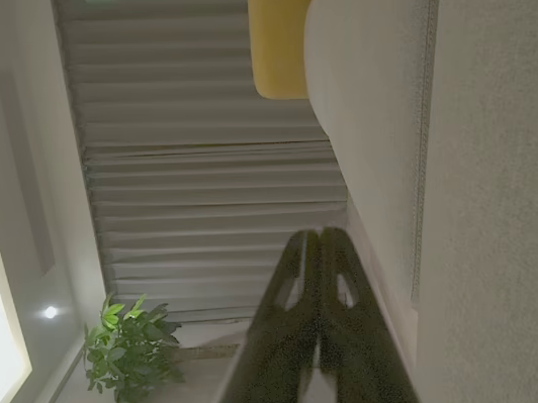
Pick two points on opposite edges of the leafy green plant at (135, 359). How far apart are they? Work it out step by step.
Real span ≈ 58.3 cm
Edges: (87, 363), (173, 356)
Apparent span = √((173 - 87)² + (363 - 356)²) = 86 px
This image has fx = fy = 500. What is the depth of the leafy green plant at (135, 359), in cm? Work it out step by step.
Depth = focal length × real span / apparent span = 500 × 58.3 / 86 = 339.0 cm
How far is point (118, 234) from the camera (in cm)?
408.9
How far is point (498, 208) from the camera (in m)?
0.254
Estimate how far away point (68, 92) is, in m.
3.616
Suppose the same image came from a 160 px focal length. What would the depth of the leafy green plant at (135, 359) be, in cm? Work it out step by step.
Depth = focal length × real span / apparent span = 160 × 58.3 / 86 = 108.5 cm
